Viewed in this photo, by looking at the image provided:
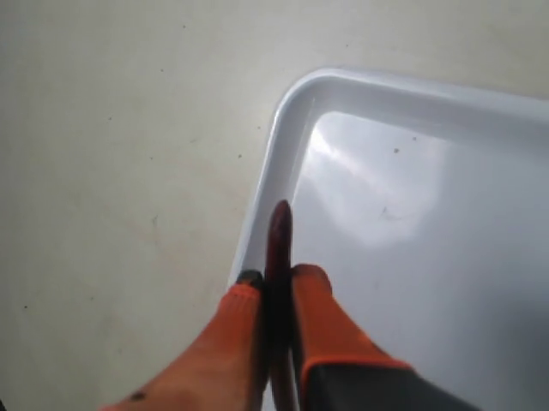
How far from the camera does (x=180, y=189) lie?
257 millimetres

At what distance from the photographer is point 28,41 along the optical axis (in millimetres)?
413

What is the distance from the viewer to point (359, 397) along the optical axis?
6.1 centimetres

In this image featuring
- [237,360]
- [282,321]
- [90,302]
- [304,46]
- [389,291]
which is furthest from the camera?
[90,302]

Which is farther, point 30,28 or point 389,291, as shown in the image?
point 30,28

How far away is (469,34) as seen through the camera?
0.149m

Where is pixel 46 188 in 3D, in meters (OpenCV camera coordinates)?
(-0.205, 0.000, 0.386)

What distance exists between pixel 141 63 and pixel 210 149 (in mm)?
92

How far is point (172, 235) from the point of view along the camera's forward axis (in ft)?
0.861

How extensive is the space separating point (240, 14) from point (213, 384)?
19.8cm

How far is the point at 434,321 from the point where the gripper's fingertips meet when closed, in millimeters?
69

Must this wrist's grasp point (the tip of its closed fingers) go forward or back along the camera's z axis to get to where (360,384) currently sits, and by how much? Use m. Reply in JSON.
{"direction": "back", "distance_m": 0.055}

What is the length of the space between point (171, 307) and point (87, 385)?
0.448 feet

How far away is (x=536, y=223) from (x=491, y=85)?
0.048 metres

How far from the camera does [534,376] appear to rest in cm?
13.5

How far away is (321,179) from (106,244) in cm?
20.0

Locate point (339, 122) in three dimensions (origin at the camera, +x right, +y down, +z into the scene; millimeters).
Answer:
(28, -28, 181)

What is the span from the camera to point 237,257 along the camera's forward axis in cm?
20.8

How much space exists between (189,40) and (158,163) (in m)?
0.079

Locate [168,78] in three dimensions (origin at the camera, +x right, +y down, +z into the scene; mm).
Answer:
(-65, -69, 265)

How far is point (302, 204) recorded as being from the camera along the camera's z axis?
194mm

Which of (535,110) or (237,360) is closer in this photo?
(237,360)

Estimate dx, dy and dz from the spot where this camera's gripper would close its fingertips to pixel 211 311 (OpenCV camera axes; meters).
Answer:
(-0.036, 0.035, 0.117)

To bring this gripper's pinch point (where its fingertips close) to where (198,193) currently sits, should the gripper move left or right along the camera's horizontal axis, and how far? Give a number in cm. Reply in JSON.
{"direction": "left", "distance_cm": 4.5}

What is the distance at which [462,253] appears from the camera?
0.149 meters

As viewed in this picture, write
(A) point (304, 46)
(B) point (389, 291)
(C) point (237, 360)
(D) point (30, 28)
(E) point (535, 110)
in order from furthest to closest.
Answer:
(D) point (30, 28)
(A) point (304, 46)
(B) point (389, 291)
(E) point (535, 110)
(C) point (237, 360)

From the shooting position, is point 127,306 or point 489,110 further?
point 127,306
